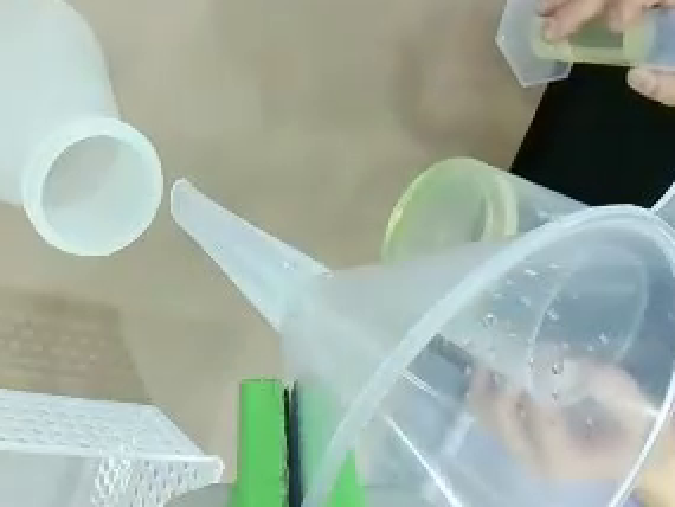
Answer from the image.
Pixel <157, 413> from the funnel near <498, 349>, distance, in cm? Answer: Roughly 38.6 cm.
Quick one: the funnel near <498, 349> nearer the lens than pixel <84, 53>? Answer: Yes
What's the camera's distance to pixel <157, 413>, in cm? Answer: It's about 52.2 cm away.
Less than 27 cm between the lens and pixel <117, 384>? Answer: No
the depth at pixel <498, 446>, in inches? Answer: Roughly 6.8 in from the viewpoint.
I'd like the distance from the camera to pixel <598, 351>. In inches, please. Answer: I'd estimate 6.6 in.
